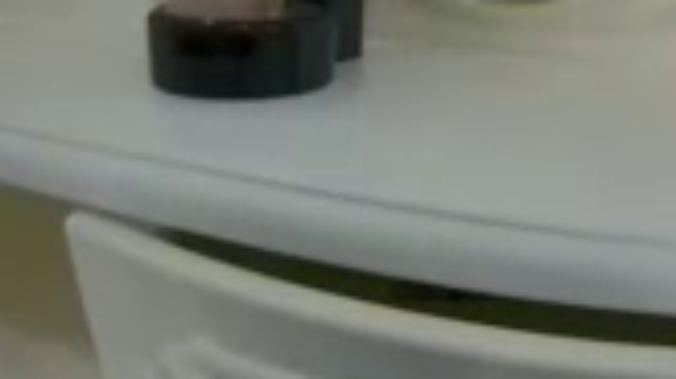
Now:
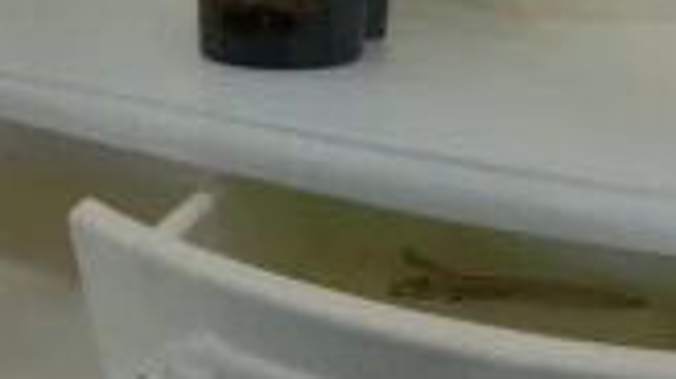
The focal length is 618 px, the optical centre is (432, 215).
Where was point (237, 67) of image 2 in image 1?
[194, 98]
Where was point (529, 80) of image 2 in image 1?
[521, 103]
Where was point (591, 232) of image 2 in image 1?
[598, 293]
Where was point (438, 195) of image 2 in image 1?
[415, 254]
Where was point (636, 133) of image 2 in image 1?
[645, 165]
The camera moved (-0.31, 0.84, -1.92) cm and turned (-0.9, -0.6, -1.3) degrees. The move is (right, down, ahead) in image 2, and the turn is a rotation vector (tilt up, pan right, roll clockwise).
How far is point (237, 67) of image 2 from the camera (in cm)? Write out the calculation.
Match in image 1: (194, 98)
Lens distortion: too large to triangulate
Estimated depth ≈ 16.2 cm
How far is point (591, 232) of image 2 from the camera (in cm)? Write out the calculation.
Match in image 1: (598, 293)
Lens distortion: small
Without the rotation = (598, 293) rotated by (0.9, 0.6, 1.3) degrees = (603, 287)
Parallax in y = 287 − 232 = 55 px
Pixels from centre = 287 − 215 = 72 px
Depth = (focal length × move down − pixels from centre × move ahead) / parallax = (618 × 0.84 − 72 × (-1.92)) / 55 = (519.12 − (-138.24)) / 55 = 657.36 / 55 = 12.0 cm
